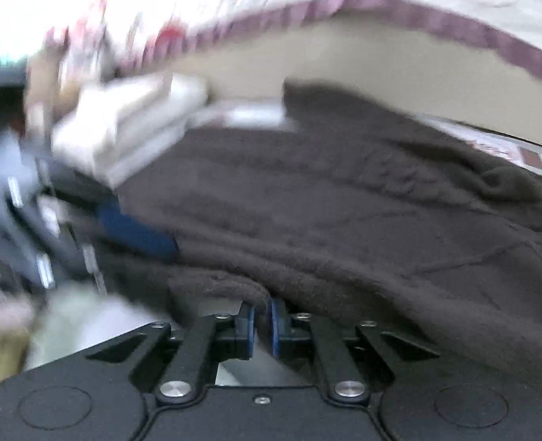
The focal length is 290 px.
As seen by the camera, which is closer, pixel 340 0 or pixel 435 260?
pixel 435 260

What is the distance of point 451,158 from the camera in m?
0.284

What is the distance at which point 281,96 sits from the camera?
23.44 inches

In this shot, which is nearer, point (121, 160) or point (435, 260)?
point (435, 260)

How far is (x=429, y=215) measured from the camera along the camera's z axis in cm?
25.2

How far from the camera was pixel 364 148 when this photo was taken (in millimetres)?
364

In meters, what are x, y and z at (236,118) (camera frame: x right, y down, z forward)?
(-0.072, -0.216, 0.599)

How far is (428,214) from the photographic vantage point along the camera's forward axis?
0.831 feet

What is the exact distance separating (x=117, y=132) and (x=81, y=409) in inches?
23.09

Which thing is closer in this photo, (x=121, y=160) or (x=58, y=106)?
(x=121, y=160)

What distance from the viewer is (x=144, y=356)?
0.068 meters

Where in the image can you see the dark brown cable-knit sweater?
(345,215)

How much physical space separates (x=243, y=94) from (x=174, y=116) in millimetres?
167

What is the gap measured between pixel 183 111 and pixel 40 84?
0.668 meters

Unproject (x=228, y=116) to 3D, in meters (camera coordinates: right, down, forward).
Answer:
(-0.093, -0.229, 0.621)

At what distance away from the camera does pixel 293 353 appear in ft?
0.292

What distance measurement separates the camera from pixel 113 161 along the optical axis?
0.518 metres

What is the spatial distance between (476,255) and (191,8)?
704 millimetres
